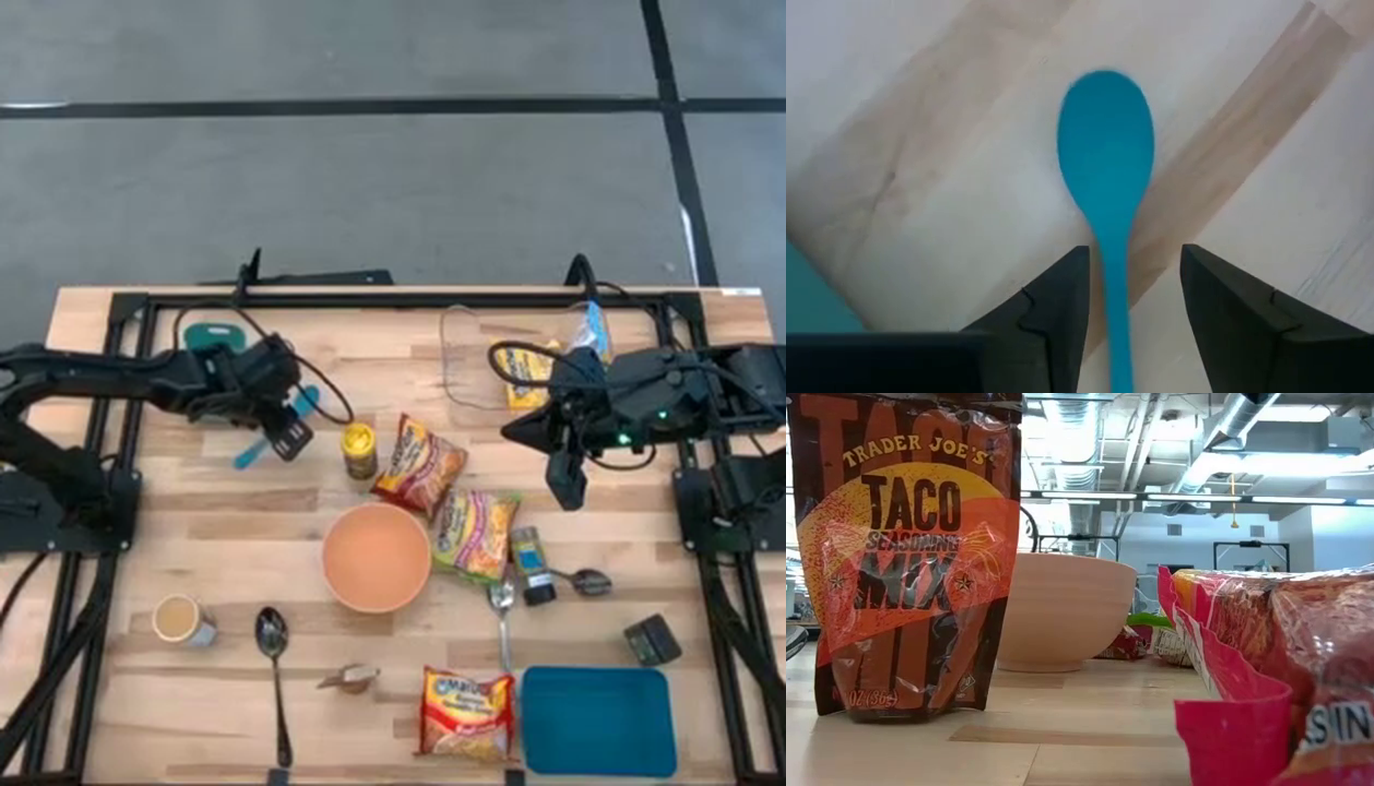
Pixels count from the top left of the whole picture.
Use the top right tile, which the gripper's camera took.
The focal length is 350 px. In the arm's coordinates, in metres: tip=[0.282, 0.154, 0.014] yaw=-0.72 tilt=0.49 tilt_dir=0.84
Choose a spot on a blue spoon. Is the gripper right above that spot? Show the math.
Blue spoon: pixel (1106, 164)
Going straight down, the gripper lands at: (1134, 259)
Gap right in the picture ~ -0.011 m
Gap up in the picture ~ 0.034 m
Picture right, in the arm's axes = (cos(yaw), sin(yaw)) = (cos(-0.72), sin(-0.72)) = (0.752, -0.659)
Picture up, in the arm's axes = (-sin(yaw), cos(yaw)) = (0.659, 0.752)
Move = gap right * picture right + gap up * picture up = -0.011 * (0.752, -0.659) + 0.034 * (0.659, 0.752) = (0.014, 0.033) m
New position = tip + move = (0.282, 0.154) + (0.014, 0.033) = (0.296, 0.187) m
Length of the move = sqrt(0.014**2 + 0.033**2) = 0.036 m
Lined up (within 0.02 m)? 0.036 >= 0.02, so no
